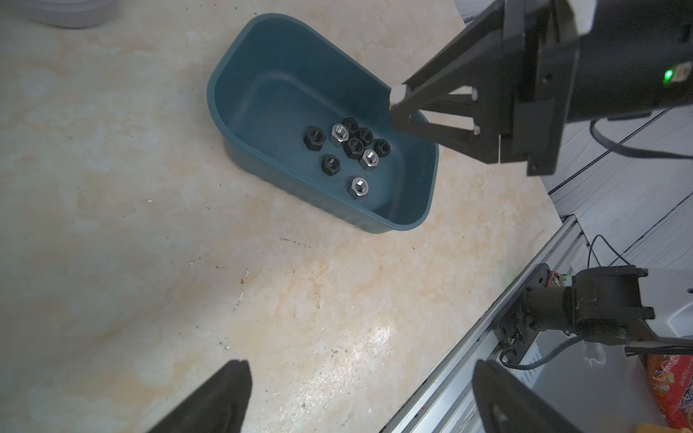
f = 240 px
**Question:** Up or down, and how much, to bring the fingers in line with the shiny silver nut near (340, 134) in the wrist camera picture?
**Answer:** up: 1.9 inches

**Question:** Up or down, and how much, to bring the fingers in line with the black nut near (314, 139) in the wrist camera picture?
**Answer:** up: 1.8 inches

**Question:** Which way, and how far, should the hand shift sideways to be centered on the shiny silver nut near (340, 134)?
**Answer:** left: 0.7 inches

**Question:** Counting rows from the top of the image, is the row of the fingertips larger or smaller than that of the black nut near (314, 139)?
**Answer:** larger

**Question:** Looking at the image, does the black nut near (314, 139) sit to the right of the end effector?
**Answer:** no

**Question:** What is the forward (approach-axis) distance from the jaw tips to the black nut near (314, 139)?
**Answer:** ~9.7 inches

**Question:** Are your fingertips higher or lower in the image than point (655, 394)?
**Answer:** higher

